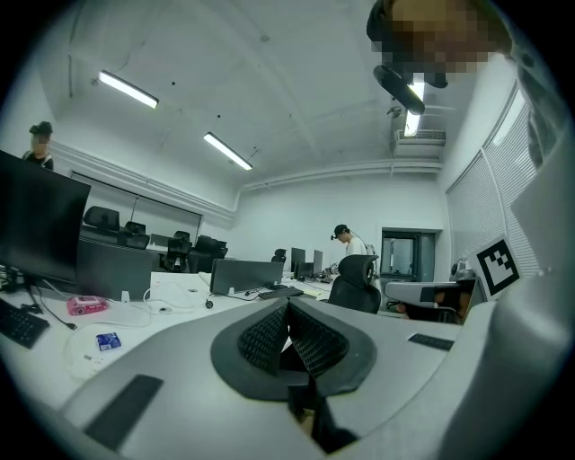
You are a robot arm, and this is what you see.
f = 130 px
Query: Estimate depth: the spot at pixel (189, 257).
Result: approximately 137.9 cm
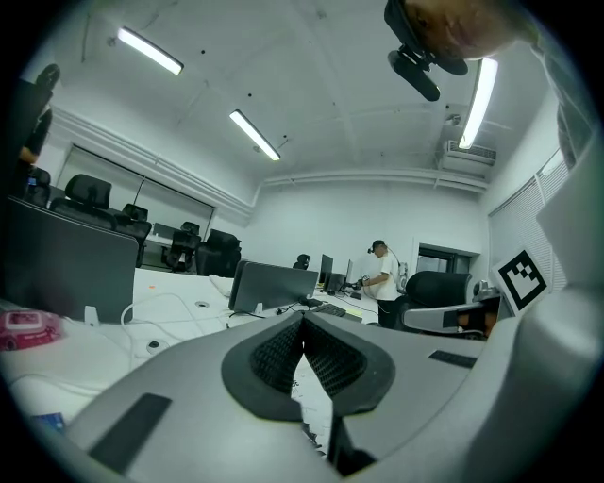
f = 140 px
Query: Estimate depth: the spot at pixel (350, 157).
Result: approximately 271.3 cm
